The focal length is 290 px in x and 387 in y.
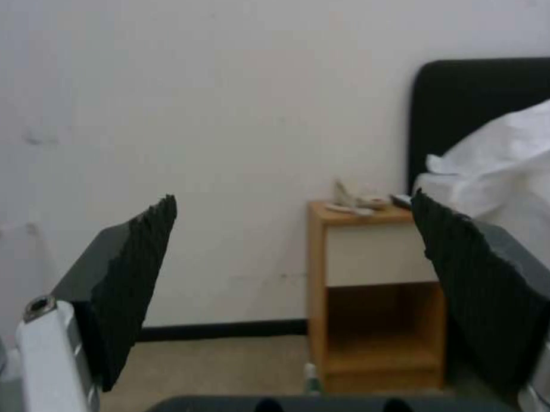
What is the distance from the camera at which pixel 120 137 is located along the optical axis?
1.15 m

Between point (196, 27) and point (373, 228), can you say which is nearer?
point (373, 228)

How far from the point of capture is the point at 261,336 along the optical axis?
4.132 ft

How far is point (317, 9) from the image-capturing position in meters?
1.13

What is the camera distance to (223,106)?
3.791ft

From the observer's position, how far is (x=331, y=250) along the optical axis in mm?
906

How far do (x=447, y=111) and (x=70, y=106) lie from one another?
149.7 cm

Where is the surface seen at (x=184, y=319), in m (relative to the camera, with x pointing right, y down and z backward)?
(-0.392, 0.369, -1.245)

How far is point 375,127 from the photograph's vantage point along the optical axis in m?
1.20

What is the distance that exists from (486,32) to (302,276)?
3.478 ft

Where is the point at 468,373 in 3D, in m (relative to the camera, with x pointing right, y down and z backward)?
(0.665, 0.433, -0.995)

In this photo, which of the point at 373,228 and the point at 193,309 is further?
the point at 193,309

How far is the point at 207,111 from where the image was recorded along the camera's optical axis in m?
1.15

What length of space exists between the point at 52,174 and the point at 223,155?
2.256 feet

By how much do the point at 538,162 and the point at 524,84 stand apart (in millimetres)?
705

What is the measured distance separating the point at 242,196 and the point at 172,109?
38.1 cm

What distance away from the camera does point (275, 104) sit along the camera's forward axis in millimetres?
1165

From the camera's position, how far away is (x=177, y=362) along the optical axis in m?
1.13

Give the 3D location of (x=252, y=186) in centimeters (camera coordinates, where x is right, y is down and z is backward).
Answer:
(-9.4, -6.0, -119.7)

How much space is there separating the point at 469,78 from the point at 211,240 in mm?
1145
